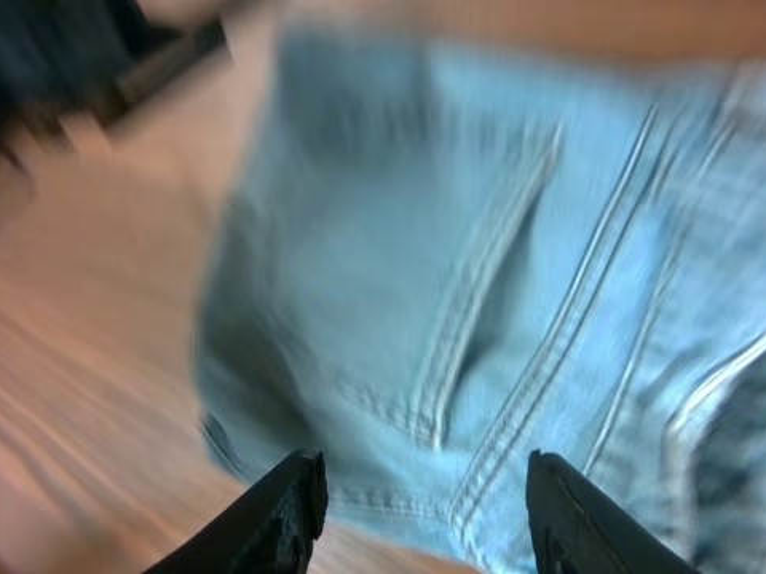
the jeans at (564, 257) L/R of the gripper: right
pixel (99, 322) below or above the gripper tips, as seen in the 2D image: above
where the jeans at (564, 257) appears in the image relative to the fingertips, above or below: above
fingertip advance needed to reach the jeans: 15.9 cm
